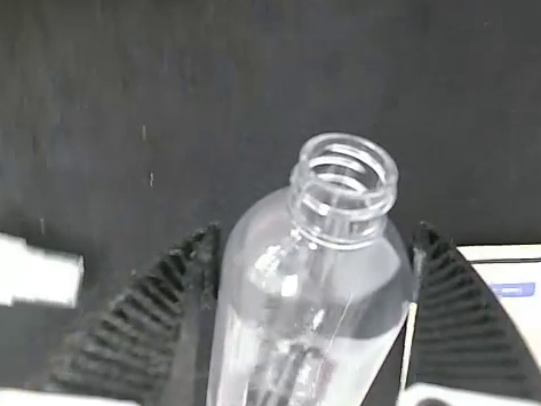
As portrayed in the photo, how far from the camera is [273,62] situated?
207mm

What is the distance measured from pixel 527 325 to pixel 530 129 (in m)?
0.099

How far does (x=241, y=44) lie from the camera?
0.666 feet

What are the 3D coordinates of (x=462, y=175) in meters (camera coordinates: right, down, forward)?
(0.086, -0.012, 0.231)

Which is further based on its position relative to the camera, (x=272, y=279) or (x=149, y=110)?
(x=149, y=110)

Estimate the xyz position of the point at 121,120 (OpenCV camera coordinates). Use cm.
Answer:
(-6.0, -3.3, 20.9)

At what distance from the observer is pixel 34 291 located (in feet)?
0.713

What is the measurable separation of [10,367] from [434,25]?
24.0 cm

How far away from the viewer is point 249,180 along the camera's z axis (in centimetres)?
22.3

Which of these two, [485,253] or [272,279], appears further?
[485,253]

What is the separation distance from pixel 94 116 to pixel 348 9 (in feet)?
0.360

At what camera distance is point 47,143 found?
0.690 feet

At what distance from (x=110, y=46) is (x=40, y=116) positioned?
4.0 centimetres

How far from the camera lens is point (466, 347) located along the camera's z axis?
0.312 ft

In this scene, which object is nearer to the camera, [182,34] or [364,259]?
[364,259]

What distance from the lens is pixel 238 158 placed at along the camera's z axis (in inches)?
8.65

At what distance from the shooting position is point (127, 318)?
9.9 centimetres

